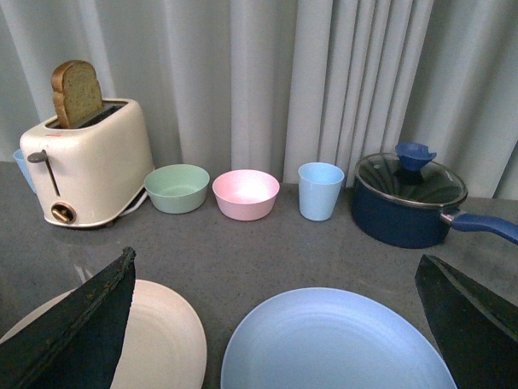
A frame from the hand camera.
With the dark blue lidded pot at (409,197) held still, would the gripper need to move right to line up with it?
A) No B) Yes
B) Yes
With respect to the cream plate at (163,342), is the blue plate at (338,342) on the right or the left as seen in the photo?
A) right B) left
A) right
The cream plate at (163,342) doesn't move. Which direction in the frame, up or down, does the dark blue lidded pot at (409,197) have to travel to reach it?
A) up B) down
B) down
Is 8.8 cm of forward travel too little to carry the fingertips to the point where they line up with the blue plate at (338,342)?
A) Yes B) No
A) Yes
